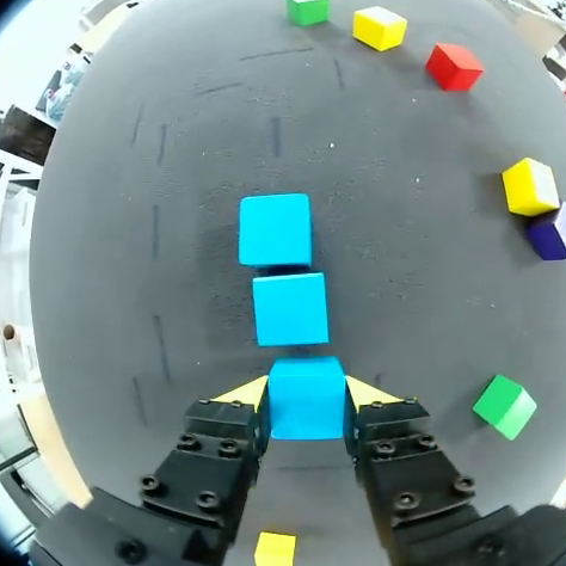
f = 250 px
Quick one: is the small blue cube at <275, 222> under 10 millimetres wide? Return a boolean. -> false
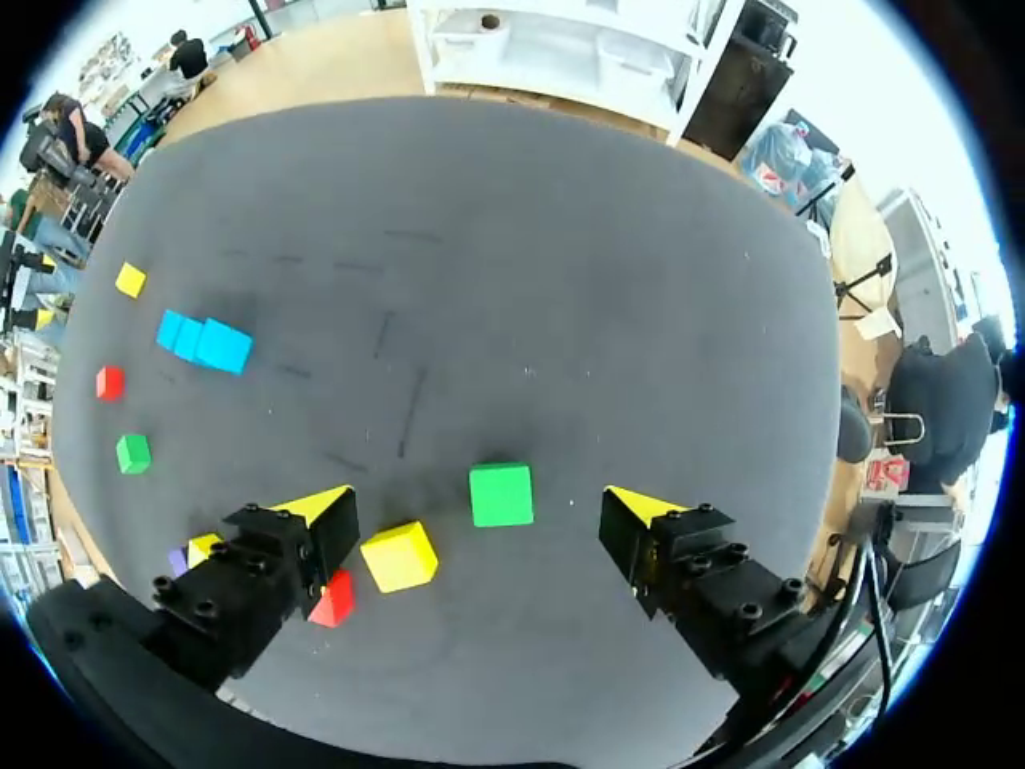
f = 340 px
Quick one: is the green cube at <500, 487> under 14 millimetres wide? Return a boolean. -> false
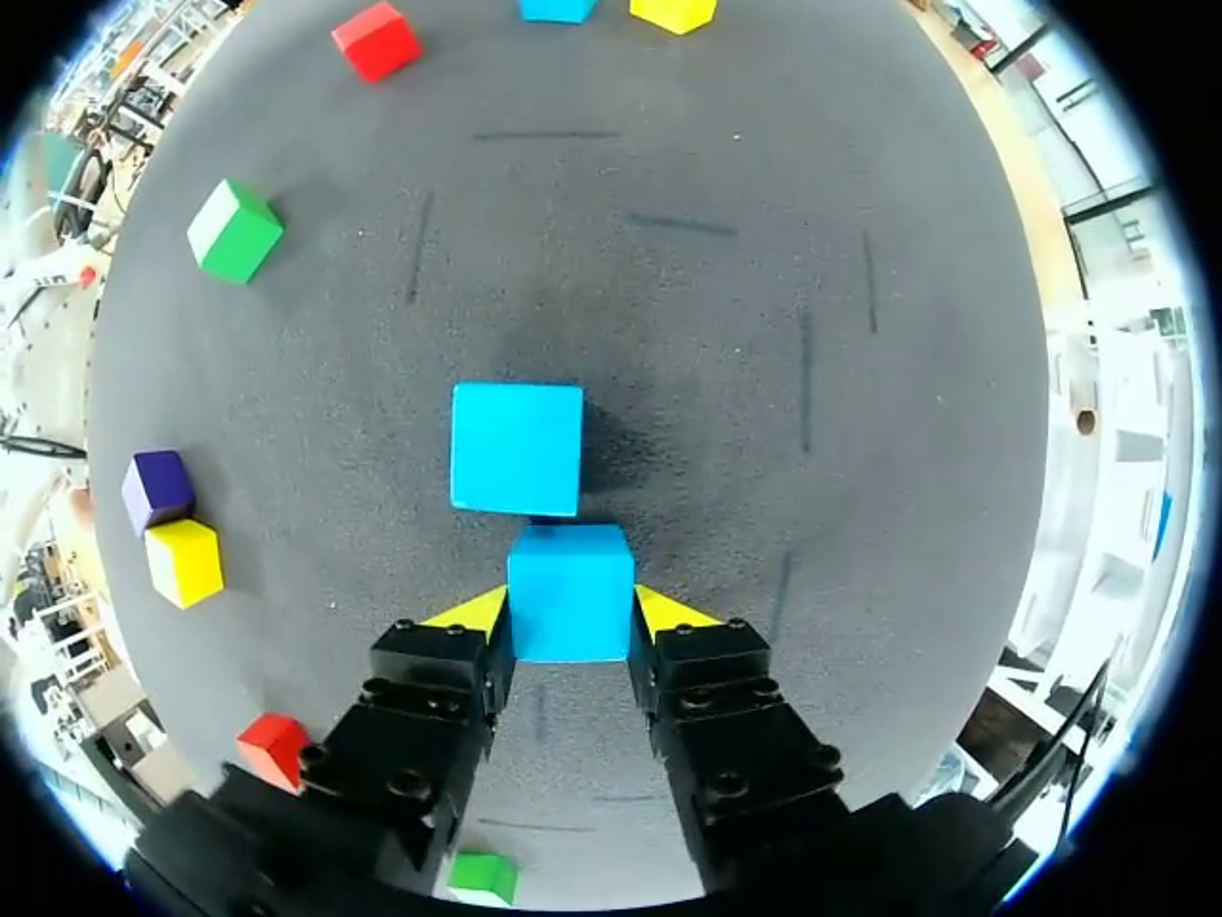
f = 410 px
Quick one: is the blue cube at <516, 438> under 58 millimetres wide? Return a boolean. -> true
